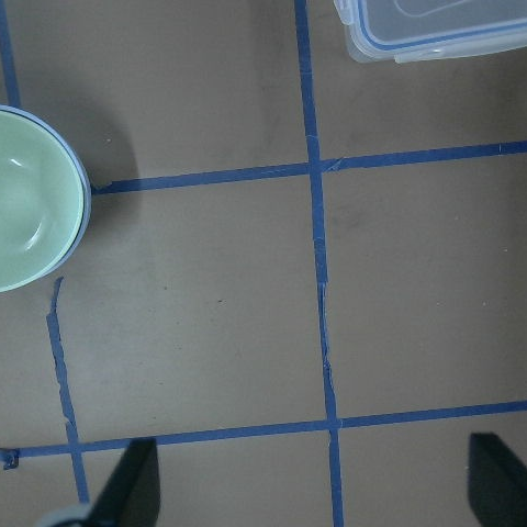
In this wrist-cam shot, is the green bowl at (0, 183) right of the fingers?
No.

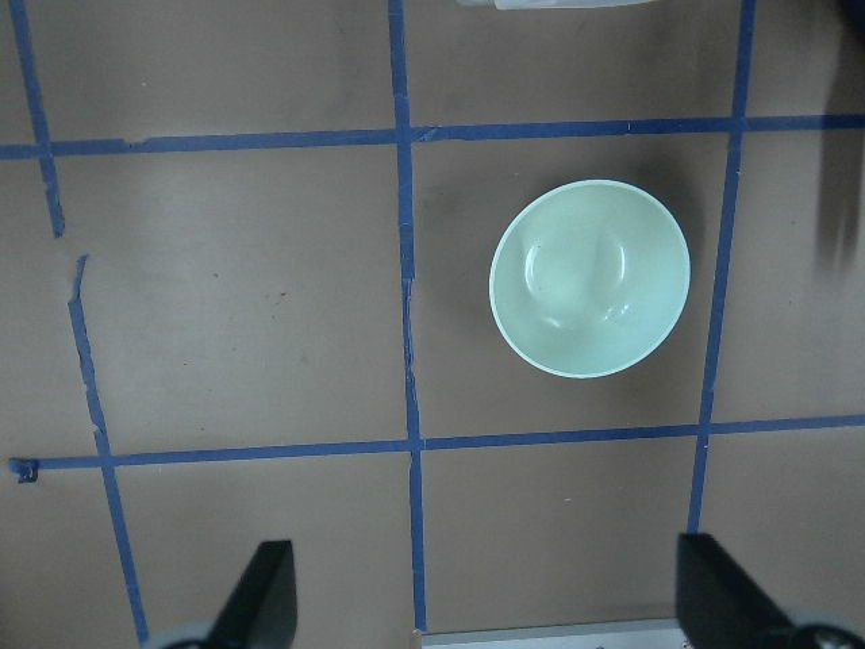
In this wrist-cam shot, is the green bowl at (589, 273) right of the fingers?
Yes.

